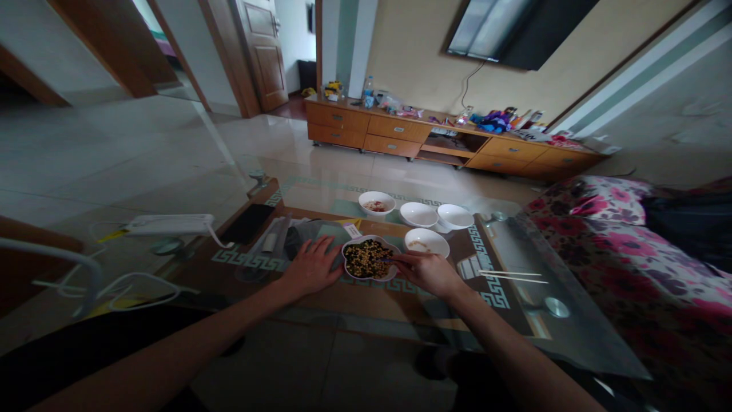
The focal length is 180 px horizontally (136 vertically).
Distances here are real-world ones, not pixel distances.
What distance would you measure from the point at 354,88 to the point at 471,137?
134.6cm

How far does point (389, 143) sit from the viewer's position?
1.616m

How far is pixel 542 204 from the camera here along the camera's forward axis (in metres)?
1.127

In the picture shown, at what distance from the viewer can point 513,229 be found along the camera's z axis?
4.192ft

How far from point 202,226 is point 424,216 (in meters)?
0.597

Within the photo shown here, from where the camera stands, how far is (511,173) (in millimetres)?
1926

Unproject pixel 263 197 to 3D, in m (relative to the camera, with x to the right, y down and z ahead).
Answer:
(-0.394, -0.047, 0.707)

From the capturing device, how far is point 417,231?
488 millimetres

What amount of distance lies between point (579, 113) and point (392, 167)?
5.779 ft

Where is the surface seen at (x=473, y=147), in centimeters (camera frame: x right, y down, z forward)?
(116.1, -82.7, 186.6)

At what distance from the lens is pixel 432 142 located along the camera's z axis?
5.952 feet

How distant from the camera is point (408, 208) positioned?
56.1cm

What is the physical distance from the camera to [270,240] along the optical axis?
30.10 inches

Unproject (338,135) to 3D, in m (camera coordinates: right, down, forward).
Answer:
(-0.221, -0.847, 1.586)

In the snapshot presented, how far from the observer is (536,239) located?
109.4cm

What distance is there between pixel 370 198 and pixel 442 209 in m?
0.247
